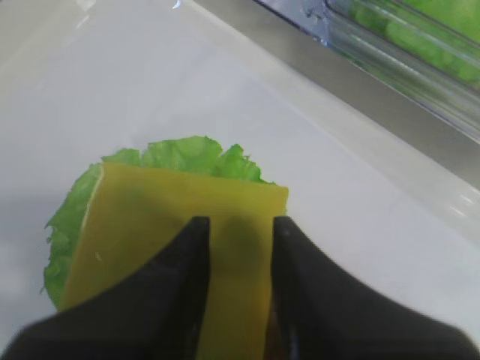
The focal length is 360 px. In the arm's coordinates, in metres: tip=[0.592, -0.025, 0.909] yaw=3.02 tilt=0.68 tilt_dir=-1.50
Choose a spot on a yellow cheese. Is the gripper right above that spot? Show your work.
Yellow cheese: at (140, 206)
Spot straight below the gripper: (240, 243)
Gap right in the picture ≈ -0.035 m
Gap up in the picture ≈ 0.012 m
Picture right, in the arm's axes = (cos(yaw), sin(yaw)) = (cos(3.02), sin(3.02)) = (-0.993, 0.121)
Picture up, in the arm's axes = (-sin(yaw), cos(yaw)) = (-0.121, -0.993)
Move = gap right * picture right + gap up * picture up = -0.035 * (-0.993, 0.121) + 0.012 * (-0.121, -0.993) = (0.033, -0.016) m
Target = tip + move = (0.592, -0.025) + (0.033, -0.016) = (0.625, -0.041) m
Length of the move = sqrt(0.033^2 + (-0.016)^2) = 0.037 m
Lined up (within 0.02 m)? 0.037 >= 0.02, so no
